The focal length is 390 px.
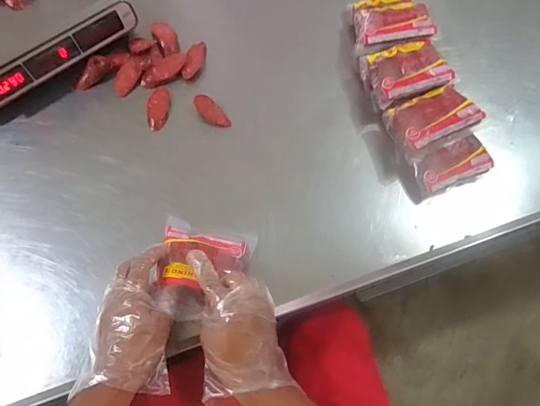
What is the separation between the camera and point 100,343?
19.81 inches

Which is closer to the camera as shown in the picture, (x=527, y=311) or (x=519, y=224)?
(x=519, y=224)

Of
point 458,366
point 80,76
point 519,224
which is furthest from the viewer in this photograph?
point 458,366

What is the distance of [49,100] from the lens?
0.721 metres

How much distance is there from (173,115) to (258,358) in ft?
1.499

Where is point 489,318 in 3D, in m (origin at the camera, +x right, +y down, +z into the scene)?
(0.754, 0.396, 1.329)

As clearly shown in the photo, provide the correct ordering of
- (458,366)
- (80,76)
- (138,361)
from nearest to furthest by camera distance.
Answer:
1. (138,361)
2. (80,76)
3. (458,366)

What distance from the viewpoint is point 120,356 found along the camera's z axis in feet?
1.551

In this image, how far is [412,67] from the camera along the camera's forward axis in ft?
2.199

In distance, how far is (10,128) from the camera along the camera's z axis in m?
0.704

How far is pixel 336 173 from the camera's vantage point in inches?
26.11

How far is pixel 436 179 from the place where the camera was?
642 mm

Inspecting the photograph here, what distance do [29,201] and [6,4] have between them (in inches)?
13.51

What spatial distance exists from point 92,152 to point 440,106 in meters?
0.604

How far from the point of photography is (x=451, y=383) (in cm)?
127.7

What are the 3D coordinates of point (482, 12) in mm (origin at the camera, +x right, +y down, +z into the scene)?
(461, -413, 839)

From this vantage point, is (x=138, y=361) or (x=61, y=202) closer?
(x=138, y=361)

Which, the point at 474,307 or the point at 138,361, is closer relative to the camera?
the point at 138,361

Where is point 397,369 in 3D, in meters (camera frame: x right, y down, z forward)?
(0.426, 0.554, 1.287)

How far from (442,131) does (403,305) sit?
0.878 metres

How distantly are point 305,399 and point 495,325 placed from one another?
3.771ft

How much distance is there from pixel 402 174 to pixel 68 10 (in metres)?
0.662

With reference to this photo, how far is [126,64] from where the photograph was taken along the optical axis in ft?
2.437
